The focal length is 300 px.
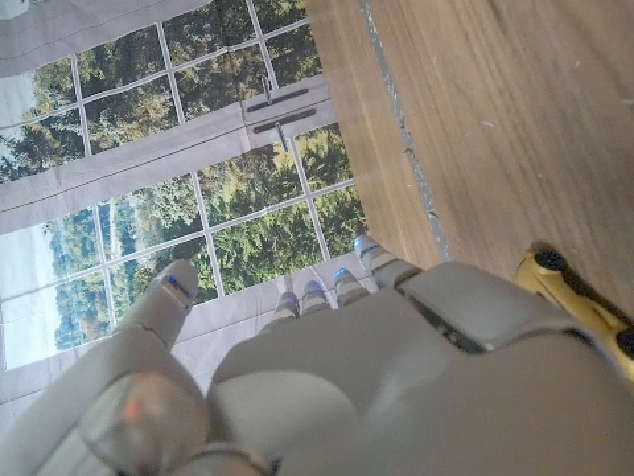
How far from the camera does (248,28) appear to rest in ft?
2.027

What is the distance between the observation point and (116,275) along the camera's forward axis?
0.519m

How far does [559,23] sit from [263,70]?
0.569 m

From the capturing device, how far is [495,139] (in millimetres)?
170

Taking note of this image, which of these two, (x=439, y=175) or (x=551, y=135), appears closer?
(x=551, y=135)

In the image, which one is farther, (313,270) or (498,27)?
(313,270)

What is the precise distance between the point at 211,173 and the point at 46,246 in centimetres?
33.5

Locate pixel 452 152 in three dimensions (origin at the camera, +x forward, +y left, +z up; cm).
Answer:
(21.4, -9.4, 5.5)

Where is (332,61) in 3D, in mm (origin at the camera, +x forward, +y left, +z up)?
(501, -23, 270)

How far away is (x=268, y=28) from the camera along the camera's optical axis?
0.617m

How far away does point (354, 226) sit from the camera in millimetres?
543

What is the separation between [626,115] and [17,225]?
808 mm

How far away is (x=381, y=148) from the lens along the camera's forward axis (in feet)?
1.187

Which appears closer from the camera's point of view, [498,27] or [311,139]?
[498,27]

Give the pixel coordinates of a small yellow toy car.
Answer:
(600, 324)

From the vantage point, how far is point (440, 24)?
19.3 cm

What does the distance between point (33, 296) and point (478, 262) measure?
2.305ft

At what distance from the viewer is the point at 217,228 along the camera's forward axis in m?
0.540
